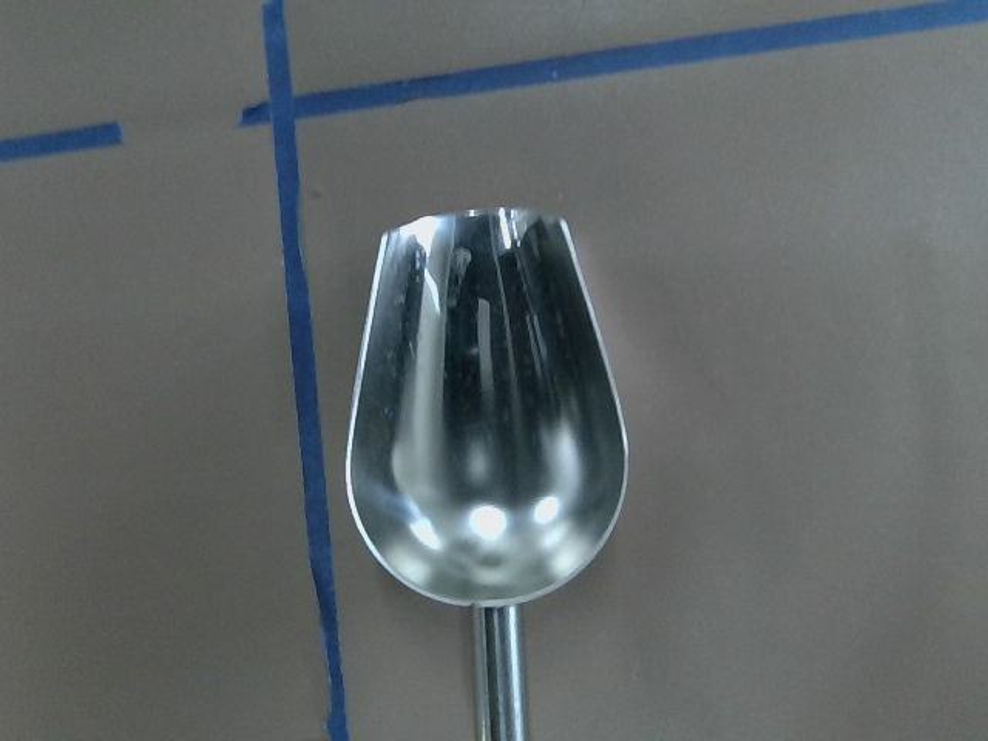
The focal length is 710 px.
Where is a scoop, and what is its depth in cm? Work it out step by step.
Position in the image: (488, 446)
Edges: (348, 474), (625, 474)
Apparent span = 625 - 348 = 277 px
Real span: about 10.6 cm
Distance from the camera = focal length * real span / apparent span = 710 * 10.6 / 277 = 27.2 cm
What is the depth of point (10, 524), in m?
0.310
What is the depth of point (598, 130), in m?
0.284
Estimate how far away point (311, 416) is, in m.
0.296
